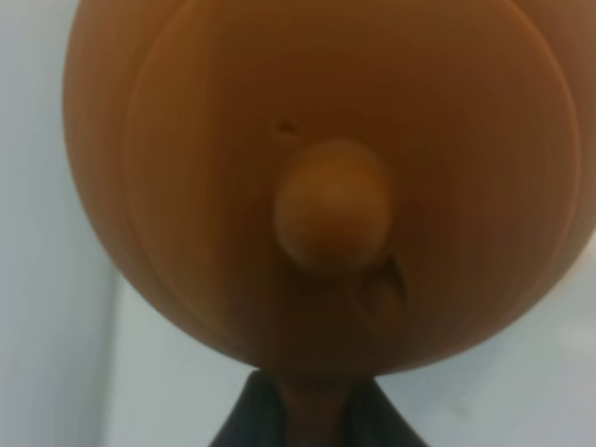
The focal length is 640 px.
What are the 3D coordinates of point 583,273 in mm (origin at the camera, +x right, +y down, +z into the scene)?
(102, 18, 233)

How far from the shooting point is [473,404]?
26.3 centimetres

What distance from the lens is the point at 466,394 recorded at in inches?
10.43

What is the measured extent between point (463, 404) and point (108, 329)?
26.2 cm

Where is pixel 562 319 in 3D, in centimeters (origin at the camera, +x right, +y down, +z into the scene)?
(9.7, 3.5, 23.9)

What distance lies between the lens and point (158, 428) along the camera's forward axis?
40.4 centimetres

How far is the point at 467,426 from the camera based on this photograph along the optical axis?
265 mm

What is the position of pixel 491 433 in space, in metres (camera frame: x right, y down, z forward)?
(0.077, 0.084, 0.259)

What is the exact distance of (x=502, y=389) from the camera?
255mm

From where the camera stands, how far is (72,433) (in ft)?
1.469

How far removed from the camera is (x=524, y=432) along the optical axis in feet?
0.819

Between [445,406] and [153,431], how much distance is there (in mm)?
213

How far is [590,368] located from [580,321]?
0.056ft

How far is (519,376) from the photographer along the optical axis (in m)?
0.250

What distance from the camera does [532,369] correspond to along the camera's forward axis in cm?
24.7

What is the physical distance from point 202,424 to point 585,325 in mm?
230
